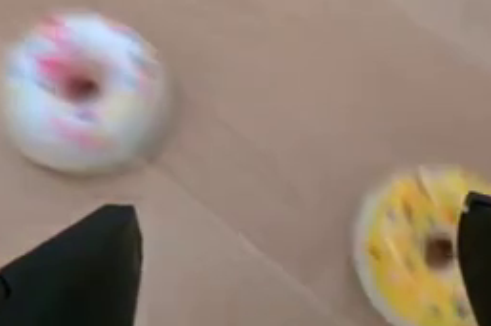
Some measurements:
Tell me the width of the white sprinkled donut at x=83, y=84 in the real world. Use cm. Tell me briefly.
The white sprinkled donut at x=83, y=84: about 4.8 centimeters.
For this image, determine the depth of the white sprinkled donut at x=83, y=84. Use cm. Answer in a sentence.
It's about 18.1 centimeters away.
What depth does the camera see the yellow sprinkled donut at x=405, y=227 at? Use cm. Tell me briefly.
Maybe 17.5 centimeters.
